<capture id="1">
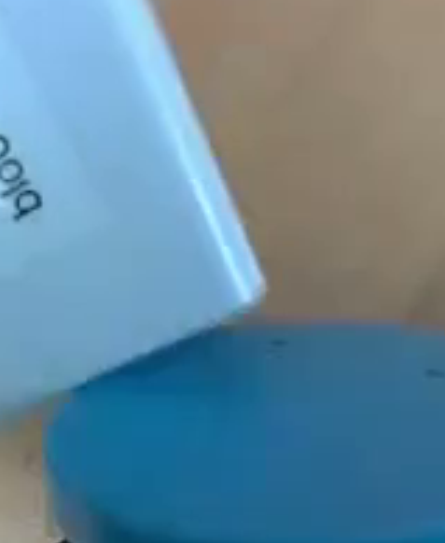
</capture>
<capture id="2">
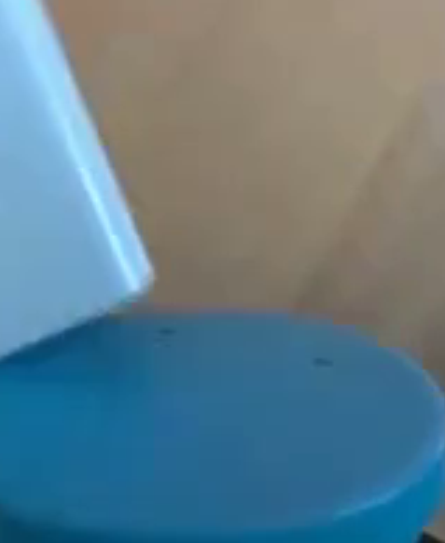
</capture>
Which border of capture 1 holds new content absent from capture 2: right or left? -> left
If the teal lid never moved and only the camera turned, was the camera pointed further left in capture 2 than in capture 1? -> no
